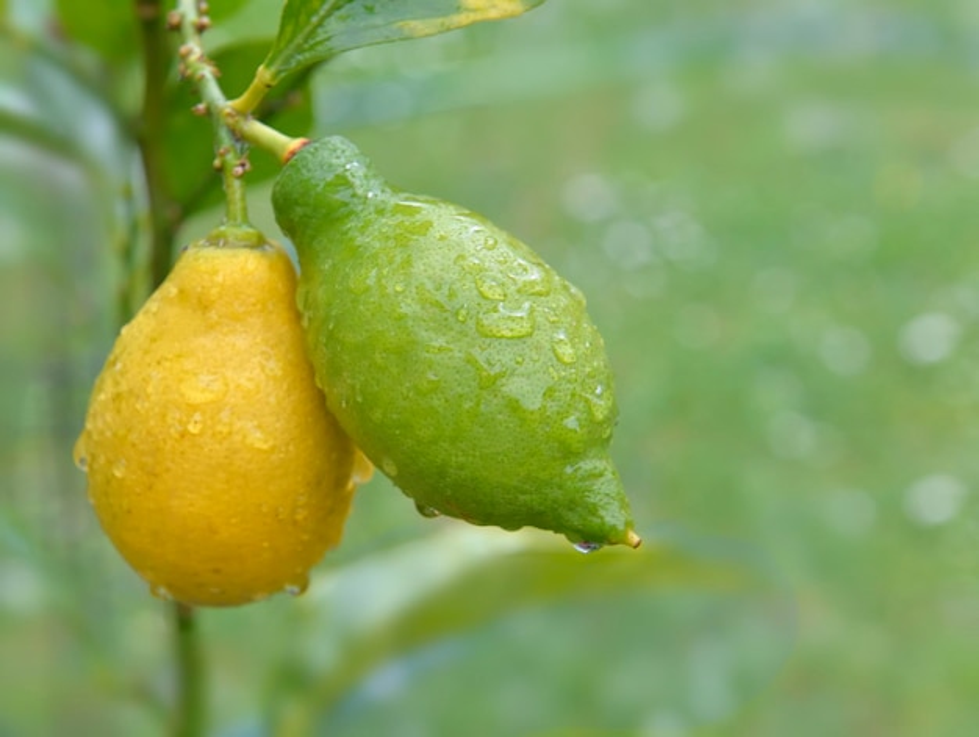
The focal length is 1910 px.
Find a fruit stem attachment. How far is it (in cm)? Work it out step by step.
Location: (263, 135)
Endpoints: (224, 115), (296, 150)
Size in pixels = √((296 - 224)² + (150 - 115)²) = 80 px
True size ≈ 1.4 cm
Distance from the camera = focal length × true size / size in pixels = 1910 × 1.4 / 80 = 33.4 cm
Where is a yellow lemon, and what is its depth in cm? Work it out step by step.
Location: (219, 432)
Endpoints: (213, 235), (222, 604)
Size in pixels = √((222 - 213)² + (604 - 235)²) = 369 px
True size ≈ 6.5 cm
Distance from the camera = focal length × true size / size in pixels = 1910 × 6.5 / 369 = 33.6 cm
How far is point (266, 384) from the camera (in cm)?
33.5
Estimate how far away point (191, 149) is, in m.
0.408
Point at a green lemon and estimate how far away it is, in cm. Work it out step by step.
Location: (451, 352)
Endpoints: (291, 161), (613, 543)
Size in pixels = √((613 - 291)² + (543 - 161)²) = 500 px
True size ≈ 8.2 cm
Distance from the camera = focal length × true size / size in pixels = 1910 × 8.2 / 500 = 31.3 cm
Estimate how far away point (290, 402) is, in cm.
33.6
